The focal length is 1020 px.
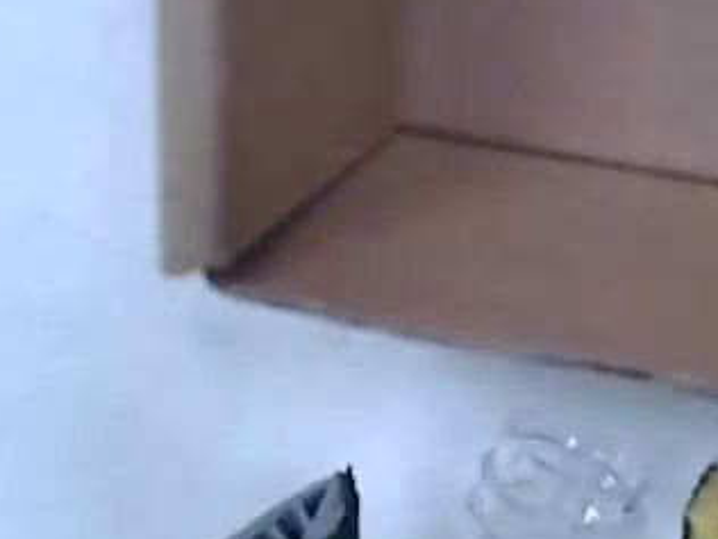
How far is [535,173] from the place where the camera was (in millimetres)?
115

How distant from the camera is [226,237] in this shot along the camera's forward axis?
0.083 meters

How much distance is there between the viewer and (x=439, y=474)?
0.133 metres

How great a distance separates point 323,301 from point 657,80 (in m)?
0.056

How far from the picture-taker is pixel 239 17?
8.1cm

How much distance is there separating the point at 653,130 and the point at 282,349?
5.3 cm

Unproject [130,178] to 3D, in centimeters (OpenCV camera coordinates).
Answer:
(-2.8, -1.1, 13.1)

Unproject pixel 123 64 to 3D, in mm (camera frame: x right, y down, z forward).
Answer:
(-28, -24, 128)

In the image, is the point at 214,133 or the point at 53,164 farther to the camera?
the point at 53,164

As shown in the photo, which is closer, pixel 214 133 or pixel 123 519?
pixel 214 133

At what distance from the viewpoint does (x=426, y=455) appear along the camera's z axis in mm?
133

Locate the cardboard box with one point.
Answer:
(280, 35)

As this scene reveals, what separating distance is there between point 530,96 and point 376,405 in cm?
4.3

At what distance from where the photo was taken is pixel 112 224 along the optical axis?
0.435ft

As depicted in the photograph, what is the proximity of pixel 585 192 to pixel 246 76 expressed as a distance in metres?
0.044

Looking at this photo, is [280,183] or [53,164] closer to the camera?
[280,183]

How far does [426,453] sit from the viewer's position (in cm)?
13.3

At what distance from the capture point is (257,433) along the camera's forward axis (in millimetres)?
136
